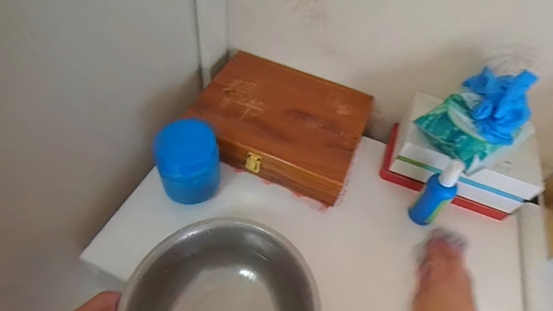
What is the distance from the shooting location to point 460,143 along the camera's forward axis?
43.4cm

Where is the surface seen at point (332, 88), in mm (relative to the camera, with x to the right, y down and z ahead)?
(101, -123, 599)

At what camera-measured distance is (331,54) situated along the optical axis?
572 millimetres

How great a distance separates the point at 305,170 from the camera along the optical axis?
50.0 centimetres

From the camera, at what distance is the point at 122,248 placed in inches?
20.02

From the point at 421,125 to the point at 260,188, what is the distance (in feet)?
0.841

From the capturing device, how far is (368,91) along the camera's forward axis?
59.2cm

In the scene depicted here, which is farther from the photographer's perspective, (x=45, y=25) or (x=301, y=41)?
(x=301, y=41)

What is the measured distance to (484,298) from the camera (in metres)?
0.522

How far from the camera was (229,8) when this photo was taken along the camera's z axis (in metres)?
0.572

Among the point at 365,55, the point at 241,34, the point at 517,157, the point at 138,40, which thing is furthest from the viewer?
the point at 241,34

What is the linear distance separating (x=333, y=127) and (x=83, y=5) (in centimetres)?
38.1

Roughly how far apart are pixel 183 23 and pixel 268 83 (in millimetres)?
170

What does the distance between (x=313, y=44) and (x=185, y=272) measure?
41.1cm

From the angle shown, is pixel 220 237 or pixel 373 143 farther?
pixel 373 143

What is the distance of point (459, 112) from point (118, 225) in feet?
1.699

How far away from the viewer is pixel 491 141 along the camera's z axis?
0.426 metres

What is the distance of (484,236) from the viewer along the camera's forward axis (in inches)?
22.06

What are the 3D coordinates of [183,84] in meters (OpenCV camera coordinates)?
(-0.168, -0.129, 0.596)

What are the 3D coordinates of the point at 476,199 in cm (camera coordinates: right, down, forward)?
(31.8, 7.0, 52.4)

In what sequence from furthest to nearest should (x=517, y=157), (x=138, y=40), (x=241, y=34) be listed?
(x=241, y=34) > (x=517, y=157) > (x=138, y=40)

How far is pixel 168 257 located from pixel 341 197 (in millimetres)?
279
